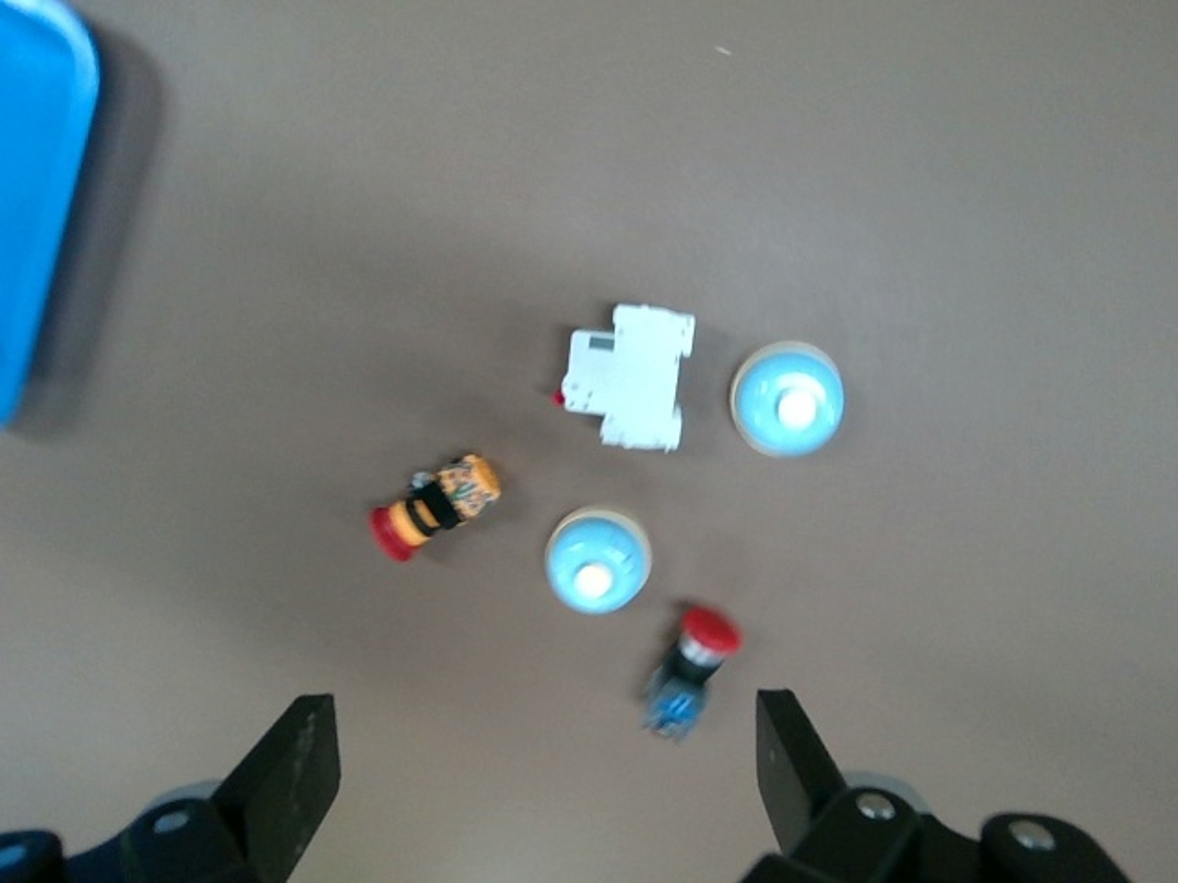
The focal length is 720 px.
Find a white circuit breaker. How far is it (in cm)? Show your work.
Pixel: (623, 368)
Edges: (616, 445), (635, 306)
Apparent size = √((635 - 616)² + (445 - 306)²) = 140 px
True size ≈ 7.7 cm
Depth = focal length × true size / apparent size = 720 × 7.7 / 140 = 39.6 cm
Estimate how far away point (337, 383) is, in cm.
44.6
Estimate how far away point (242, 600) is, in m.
0.487
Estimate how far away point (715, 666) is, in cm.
43.0
